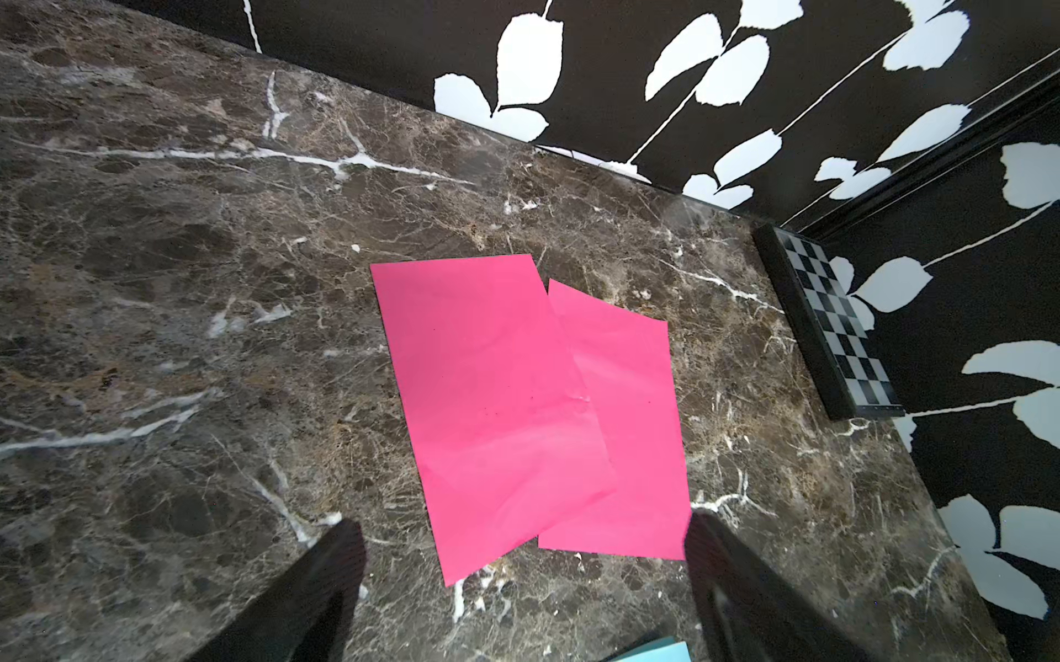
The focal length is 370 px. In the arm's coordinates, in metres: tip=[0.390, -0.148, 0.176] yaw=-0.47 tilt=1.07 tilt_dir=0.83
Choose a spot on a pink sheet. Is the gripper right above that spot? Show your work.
Pink sheet: at (635, 522)
Going straight down, the gripper lands at: (400, 546)
Offset right in the picture ≈ 0.179 m
Offset up in the picture ≈ 0.017 m
Picture right, in the arm's axes = (cos(yaw), sin(yaw)) = (cos(-0.47), sin(-0.47)) = (0.892, -0.453)
Picture up, in the arm's axes = (-sin(yaw), cos(yaw)) = (0.453, 0.892)
Move = offset right × picture right + offset up × picture up = 0.179 × (0.892, -0.453) + 0.017 × (0.453, 0.892) = (0.167, -0.066) m
Target = tip + move = (0.390, -0.148) + (0.167, -0.066) = (0.557, -0.214) m
Length of the move = √(0.167² + (-0.066)²) = 0.180 m
Lined up (within 0.02 m)? 0.180 ≥ 0.02, so no
